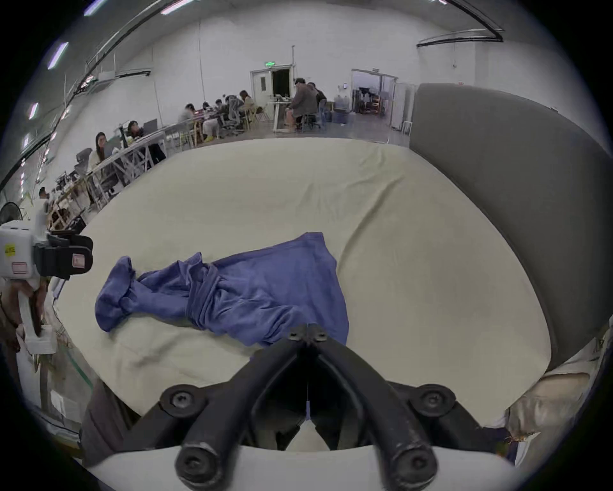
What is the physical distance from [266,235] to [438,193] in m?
0.632

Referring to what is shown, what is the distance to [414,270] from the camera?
314 mm

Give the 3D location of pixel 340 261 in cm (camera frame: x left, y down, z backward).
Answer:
(-6.3, 2.9, -33.6)

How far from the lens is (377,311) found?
26.1 cm

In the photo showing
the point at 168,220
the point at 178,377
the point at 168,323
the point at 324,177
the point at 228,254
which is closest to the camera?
the point at 178,377

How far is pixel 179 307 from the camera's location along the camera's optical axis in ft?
0.837

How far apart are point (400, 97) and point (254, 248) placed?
7.092 meters

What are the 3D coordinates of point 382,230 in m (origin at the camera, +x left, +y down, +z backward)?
(-0.178, -0.036, -0.401)

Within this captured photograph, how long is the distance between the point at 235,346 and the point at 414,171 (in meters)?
0.911

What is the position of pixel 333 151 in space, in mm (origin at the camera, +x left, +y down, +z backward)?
(-138, -484, -853)

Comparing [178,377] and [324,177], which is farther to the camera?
[324,177]

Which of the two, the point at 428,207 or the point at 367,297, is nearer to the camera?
the point at 367,297

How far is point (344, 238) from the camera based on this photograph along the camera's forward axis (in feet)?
1.252

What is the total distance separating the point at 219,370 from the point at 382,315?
255mm

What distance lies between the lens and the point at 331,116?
484.3 centimetres

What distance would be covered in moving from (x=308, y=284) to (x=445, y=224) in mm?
432

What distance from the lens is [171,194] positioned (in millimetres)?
593

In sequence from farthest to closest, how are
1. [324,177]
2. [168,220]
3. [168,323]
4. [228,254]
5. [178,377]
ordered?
[324,177]
[168,220]
[228,254]
[168,323]
[178,377]

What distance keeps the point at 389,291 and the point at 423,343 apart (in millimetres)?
107

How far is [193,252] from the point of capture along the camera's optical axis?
0.361m

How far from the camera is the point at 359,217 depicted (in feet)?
1.426

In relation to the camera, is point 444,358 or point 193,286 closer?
point 444,358

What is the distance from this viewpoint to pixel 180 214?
478 mm
